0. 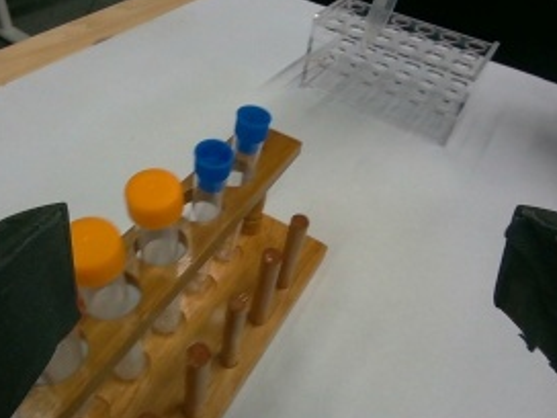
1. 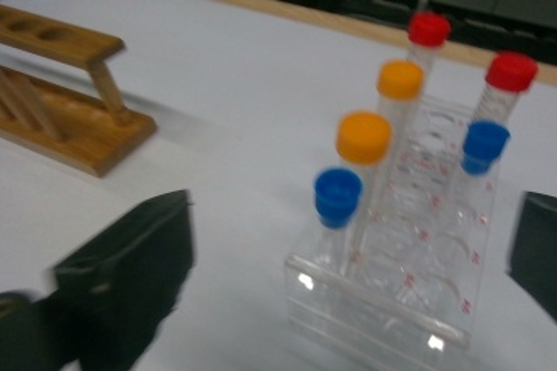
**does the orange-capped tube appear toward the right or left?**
Right.

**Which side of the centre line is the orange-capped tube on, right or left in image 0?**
Left.

